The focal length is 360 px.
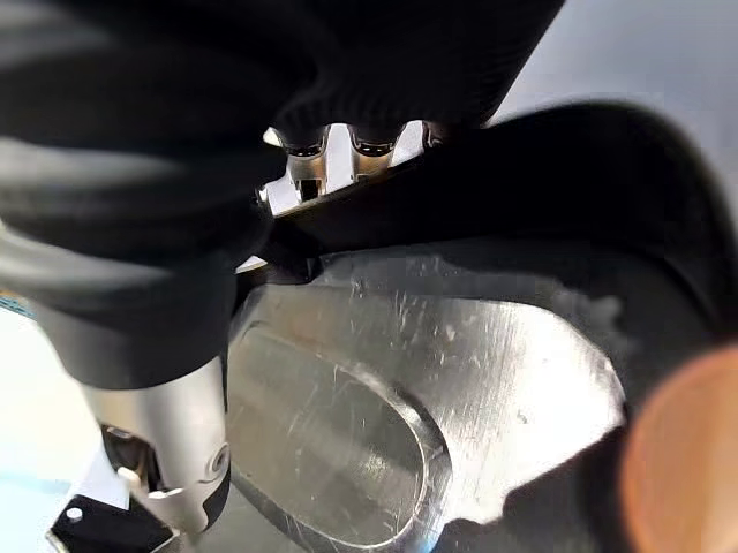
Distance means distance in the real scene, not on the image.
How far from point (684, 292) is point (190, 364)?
0.414ft

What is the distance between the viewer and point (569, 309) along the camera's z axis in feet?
0.362

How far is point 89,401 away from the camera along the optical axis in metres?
0.067

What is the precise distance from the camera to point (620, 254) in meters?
0.102

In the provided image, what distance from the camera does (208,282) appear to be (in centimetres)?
6.0

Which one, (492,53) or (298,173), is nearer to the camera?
(492,53)

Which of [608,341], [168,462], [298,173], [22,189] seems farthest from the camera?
[298,173]

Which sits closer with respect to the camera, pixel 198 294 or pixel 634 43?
pixel 198 294

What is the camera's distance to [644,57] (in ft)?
0.348

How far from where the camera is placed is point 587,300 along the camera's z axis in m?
0.109

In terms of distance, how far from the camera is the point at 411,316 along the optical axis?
13.6 cm

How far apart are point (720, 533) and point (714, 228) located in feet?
0.222

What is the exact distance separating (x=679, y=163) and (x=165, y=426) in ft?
0.408

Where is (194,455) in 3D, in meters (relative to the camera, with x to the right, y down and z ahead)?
(-0.033, 0.034, 0.077)

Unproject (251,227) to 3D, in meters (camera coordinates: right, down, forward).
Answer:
(-0.018, -0.012, 0.064)

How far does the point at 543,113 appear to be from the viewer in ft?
0.245

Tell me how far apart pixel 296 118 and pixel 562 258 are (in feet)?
0.280

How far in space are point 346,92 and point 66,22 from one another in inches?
1.74

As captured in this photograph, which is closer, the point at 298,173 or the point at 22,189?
the point at 22,189

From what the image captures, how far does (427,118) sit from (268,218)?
4.2 centimetres

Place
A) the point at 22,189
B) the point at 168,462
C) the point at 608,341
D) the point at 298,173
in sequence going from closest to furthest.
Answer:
the point at 22,189
the point at 168,462
the point at 608,341
the point at 298,173

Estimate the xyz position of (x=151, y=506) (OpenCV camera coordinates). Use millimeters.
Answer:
(-45, 48, 82)

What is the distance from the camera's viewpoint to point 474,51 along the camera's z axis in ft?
0.206
